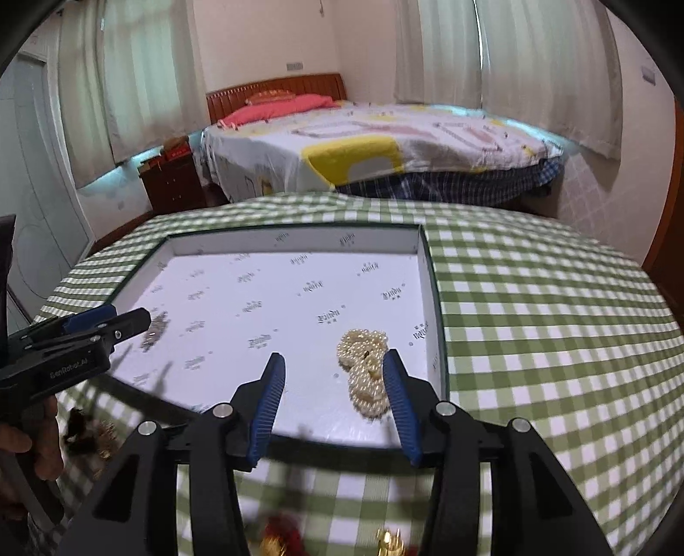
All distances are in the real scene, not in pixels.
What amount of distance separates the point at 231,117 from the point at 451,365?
2261mm

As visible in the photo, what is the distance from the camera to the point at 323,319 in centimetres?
21.4

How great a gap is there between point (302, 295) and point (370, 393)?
11.7 centimetres

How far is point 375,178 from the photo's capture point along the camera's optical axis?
52.4 centimetres

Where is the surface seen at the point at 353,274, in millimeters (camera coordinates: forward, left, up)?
(256, -11, 4)

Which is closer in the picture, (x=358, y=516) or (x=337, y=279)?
(x=358, y=516)

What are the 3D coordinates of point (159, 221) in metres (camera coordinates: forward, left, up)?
(0.525, 0.442, 0.147)

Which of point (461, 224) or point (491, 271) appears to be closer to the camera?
point (491, 271)

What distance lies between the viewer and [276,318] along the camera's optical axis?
0.219m

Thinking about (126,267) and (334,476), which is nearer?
(334,476)

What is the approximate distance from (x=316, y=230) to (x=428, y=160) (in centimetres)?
44.3

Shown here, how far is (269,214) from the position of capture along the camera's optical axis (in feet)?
1.229

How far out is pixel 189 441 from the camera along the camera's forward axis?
60mm

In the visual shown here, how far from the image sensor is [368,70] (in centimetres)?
188.2

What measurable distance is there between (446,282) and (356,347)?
0.117m

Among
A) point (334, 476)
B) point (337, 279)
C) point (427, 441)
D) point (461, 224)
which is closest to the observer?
point (427, 441)

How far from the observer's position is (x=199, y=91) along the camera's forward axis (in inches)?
61.70

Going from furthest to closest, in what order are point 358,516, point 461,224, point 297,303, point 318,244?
1. point 461,224
2. point 318,244
3. point 297,303
4. point 358,516

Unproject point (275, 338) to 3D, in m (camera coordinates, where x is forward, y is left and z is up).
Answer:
(0.203, 0.053, -0.048)

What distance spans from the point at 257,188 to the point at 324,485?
74.4 cm

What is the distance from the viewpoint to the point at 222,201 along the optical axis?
192.0cm

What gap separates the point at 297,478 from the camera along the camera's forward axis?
4.70 inches

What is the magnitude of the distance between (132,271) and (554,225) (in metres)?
0.651
